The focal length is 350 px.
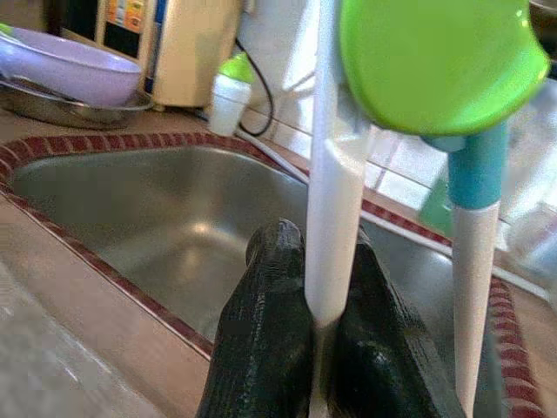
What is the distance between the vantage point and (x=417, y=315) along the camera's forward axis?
62 millimetres

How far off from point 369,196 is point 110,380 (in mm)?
403

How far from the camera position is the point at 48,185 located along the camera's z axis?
0.975 ft

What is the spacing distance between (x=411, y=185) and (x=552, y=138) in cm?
16.6

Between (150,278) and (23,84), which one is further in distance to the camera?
(150,278)

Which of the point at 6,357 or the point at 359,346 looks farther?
the point at 6,357

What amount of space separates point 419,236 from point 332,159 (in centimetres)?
38.2

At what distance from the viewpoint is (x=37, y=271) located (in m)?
0.165

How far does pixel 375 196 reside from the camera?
0.488 meters

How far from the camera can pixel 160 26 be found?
42.8cm

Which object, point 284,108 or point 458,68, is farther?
point 284,108

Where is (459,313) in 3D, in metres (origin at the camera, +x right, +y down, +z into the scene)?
(0.042, 0.025, 0.080)

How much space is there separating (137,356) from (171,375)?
0.016 metres

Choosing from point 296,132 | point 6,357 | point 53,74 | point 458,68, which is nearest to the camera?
point 458,68

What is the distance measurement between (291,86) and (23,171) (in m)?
0.377

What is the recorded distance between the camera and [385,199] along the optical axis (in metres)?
0.485

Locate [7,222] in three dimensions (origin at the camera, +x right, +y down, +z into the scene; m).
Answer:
(-0.147, 0.010, 0.189)

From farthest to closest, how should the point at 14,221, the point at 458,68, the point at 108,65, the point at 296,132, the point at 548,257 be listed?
1. the point at 296,132
2. the point at 108,65
3. the point at 548,257
4. the point at 14,221
5. the point at 458,68

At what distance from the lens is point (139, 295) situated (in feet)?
0.568

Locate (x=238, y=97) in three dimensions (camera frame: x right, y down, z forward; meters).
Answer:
(-0.053, -0.144, 0.473)

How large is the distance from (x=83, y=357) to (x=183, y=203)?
1.170 ft

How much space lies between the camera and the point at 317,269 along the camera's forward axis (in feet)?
0.192

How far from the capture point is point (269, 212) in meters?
0.485
